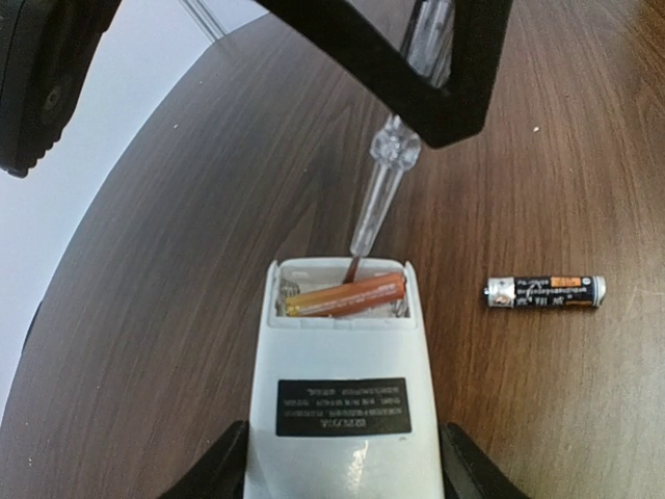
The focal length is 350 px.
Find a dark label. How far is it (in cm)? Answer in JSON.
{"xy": [319, 408], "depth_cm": 8.9}
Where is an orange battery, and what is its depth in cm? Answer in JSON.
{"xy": [356, 296], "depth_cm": 12.0}
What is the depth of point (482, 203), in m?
0.140
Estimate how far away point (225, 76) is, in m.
0.397
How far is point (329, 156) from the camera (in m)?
0.202
